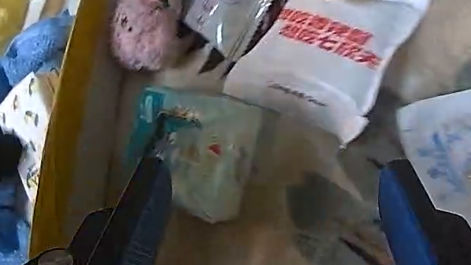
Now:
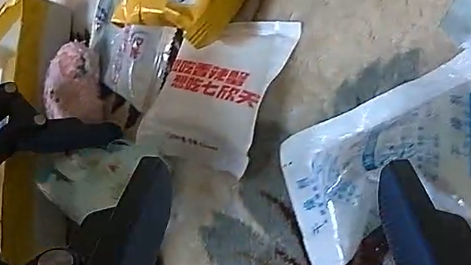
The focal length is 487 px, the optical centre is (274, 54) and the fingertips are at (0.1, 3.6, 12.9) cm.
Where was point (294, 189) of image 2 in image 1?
[414, 156]
